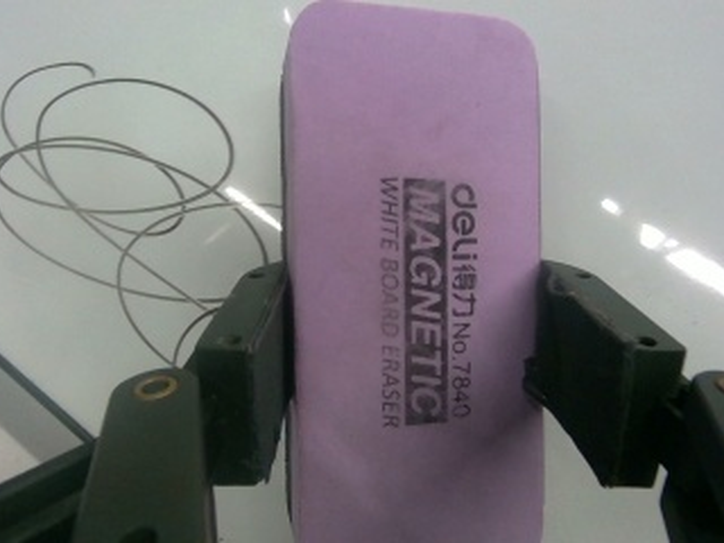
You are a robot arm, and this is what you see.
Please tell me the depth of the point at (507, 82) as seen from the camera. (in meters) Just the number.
0.087

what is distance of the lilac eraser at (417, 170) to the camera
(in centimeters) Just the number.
8.6

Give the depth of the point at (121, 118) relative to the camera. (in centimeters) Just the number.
14.6

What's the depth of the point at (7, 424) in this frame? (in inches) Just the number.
6.4

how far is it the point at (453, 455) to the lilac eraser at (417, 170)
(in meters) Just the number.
0.053

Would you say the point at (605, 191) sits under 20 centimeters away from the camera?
Yes.

